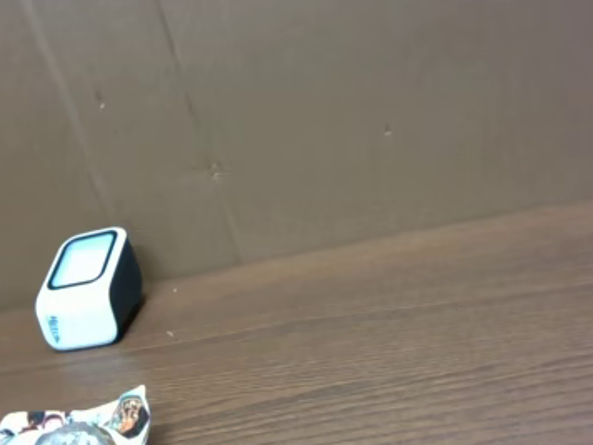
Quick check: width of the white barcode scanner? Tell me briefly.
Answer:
The white barcode scanner has a width of 11.7 cm.
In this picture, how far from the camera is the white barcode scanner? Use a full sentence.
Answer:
Judging by eye, the white barcode scanner is 55.6 cm from the camera.
